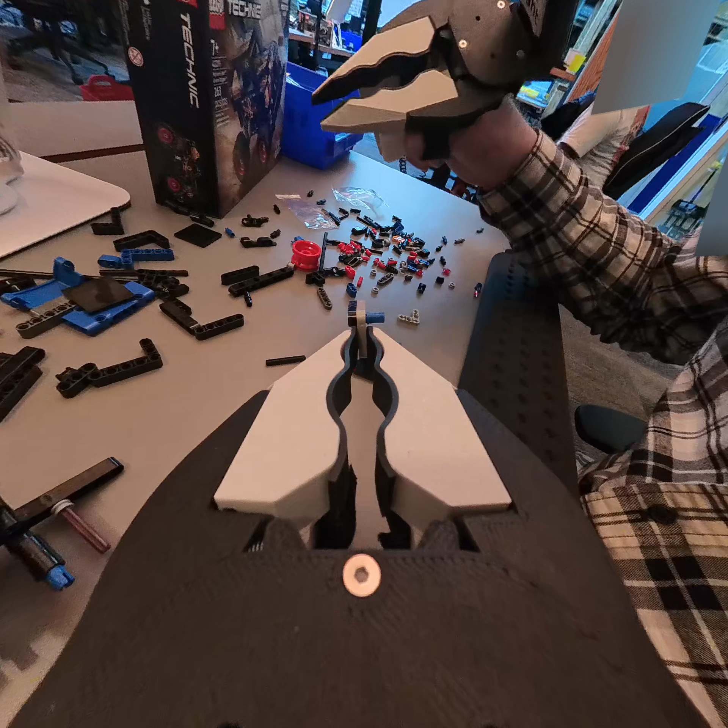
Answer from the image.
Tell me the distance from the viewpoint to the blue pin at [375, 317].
5.4 inches

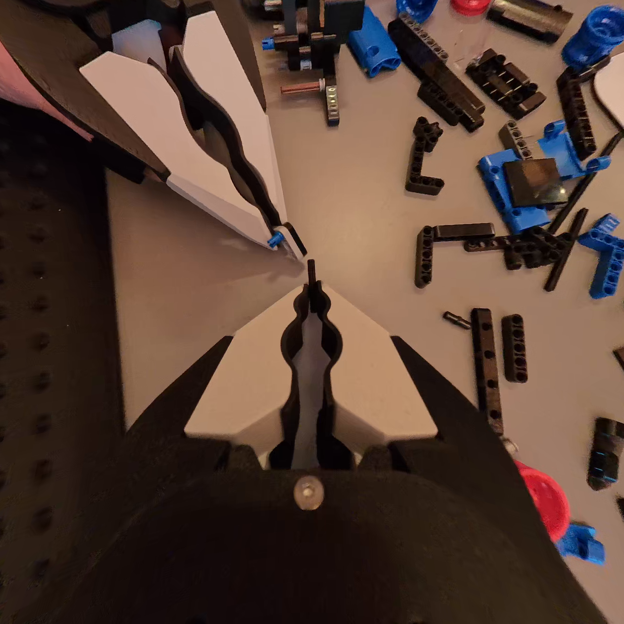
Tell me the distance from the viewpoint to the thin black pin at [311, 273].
6.1 inches

